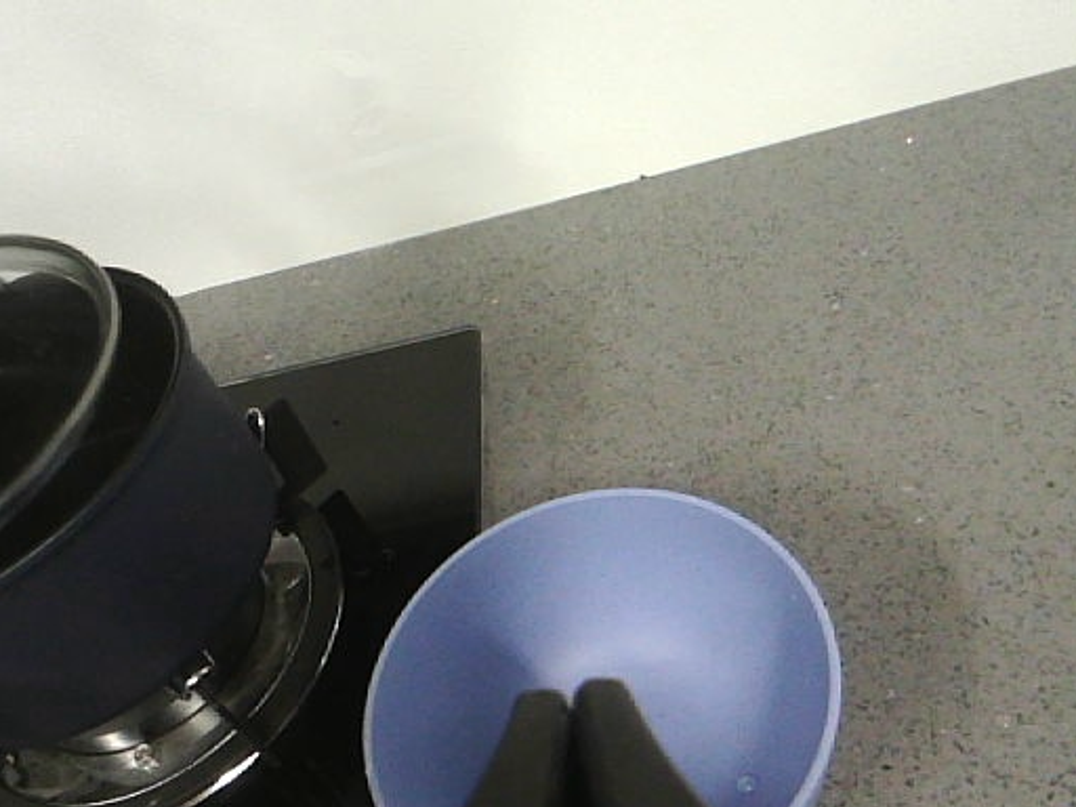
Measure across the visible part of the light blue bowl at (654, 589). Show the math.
Actual span ≈ 14.8 cm
Edges: (375, 674), (840, 680)
Apparent span = √((840 - 375)² + (680 - 674)²) = 465 px
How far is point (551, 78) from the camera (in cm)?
57.0
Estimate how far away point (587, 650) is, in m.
0.398
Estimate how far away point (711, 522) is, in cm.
35.4
